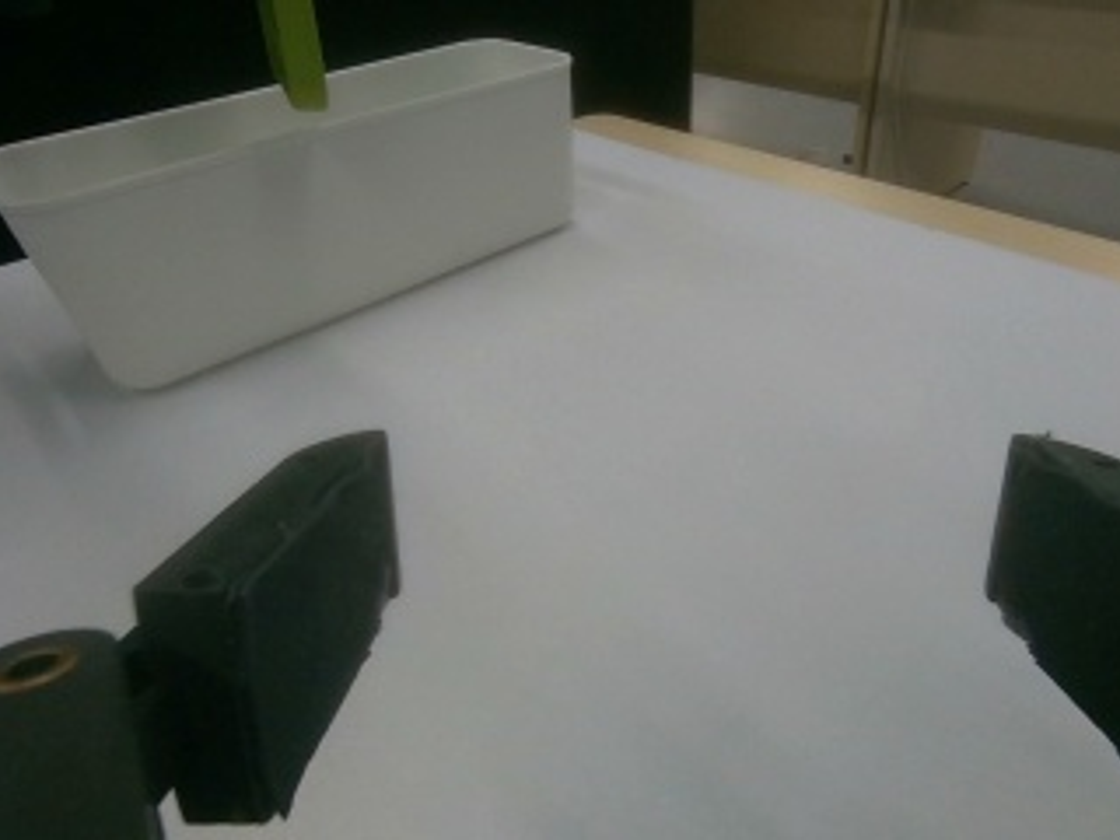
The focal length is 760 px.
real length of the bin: 0.257 meters
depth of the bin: 0.338 meters
